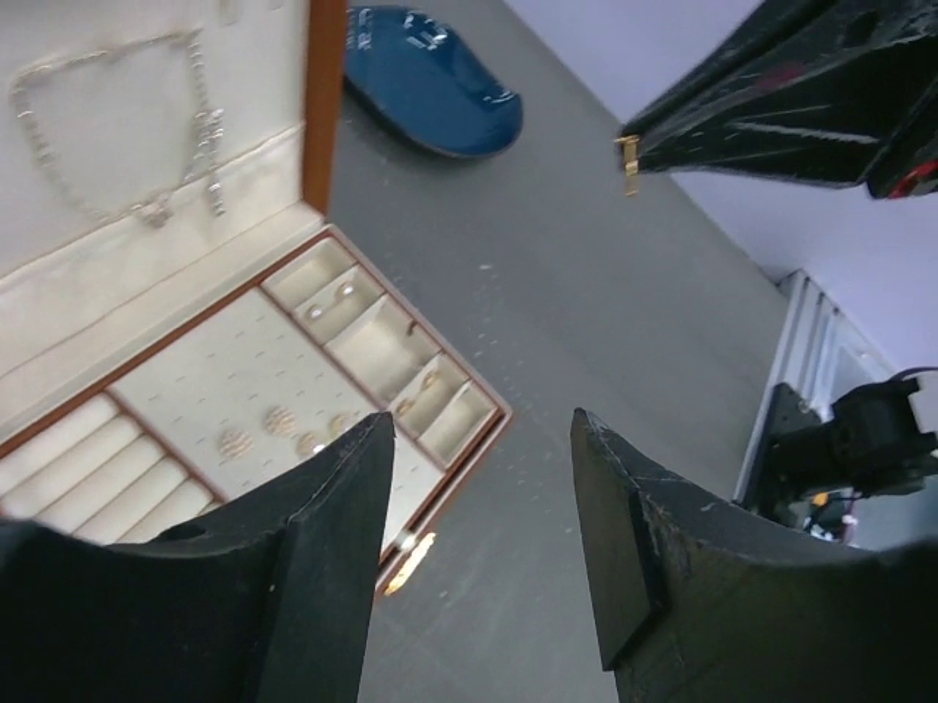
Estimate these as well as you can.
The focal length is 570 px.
> How far laterally do the gripper fingers have to travel to be aligned with the lid located at (x=115, y=132)? I need it in millimetres.
Probably 139 mm left.
> How much does the wrist need to advance for the fingertips to be even with the lid located at (x=115, y=132)? I need it in millimetres.
About 119 mm along the axis.
